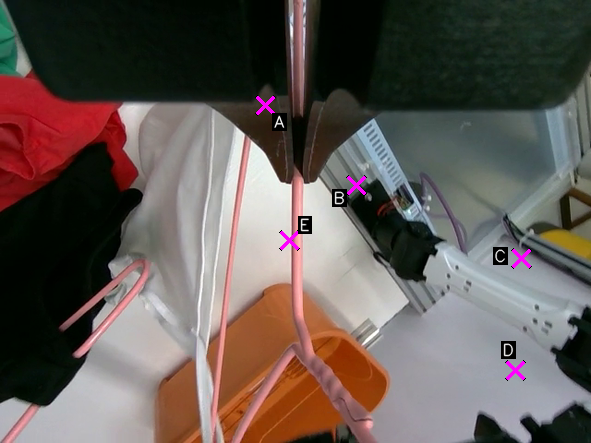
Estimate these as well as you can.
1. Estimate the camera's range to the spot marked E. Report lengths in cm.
63.0 centimeters
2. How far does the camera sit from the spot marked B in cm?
63.4 centimeters
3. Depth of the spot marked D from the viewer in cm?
68.3 centimeters
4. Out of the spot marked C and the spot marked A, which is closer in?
the spot marked A
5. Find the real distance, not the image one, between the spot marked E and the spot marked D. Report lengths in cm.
50.4 centimeters
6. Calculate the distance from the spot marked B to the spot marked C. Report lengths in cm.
47.1 centimeters
